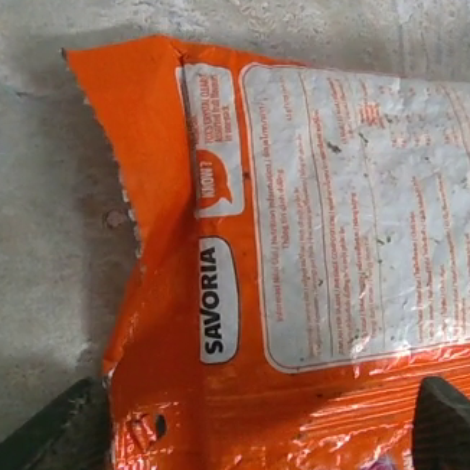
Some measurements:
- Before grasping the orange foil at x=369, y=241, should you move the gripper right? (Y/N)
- Y
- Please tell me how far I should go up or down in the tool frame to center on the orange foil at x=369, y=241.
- 2.2 cm up
